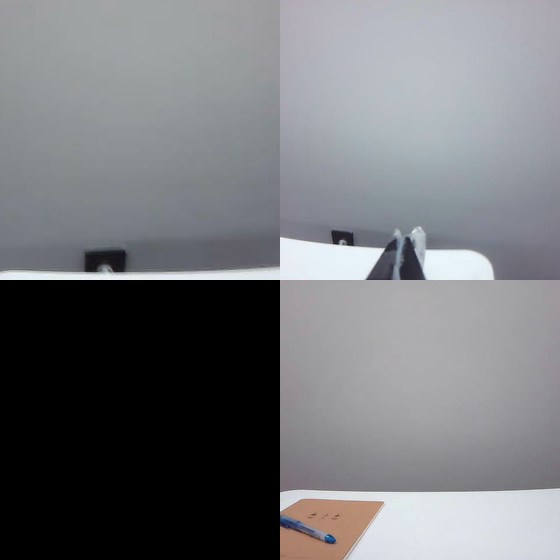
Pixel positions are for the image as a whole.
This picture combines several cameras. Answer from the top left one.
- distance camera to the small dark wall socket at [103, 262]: 94.8 cm.
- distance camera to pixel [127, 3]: 72.5 cm.
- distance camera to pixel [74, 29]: 72.7 cm.
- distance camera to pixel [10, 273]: 50.4 cm.
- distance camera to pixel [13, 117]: 77.6 cm.
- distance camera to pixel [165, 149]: 86.0 cm.
